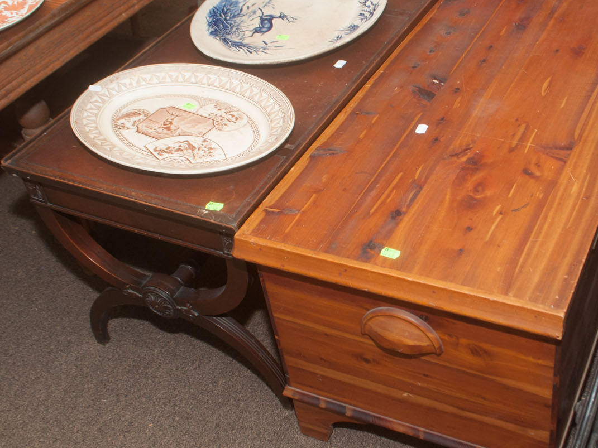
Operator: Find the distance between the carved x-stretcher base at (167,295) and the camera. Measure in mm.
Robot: I'd estimate 1996 mm.
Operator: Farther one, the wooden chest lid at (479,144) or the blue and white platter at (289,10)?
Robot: That's the blue and white platter.
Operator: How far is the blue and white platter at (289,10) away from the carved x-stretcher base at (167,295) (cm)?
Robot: roughly 62.9 cm
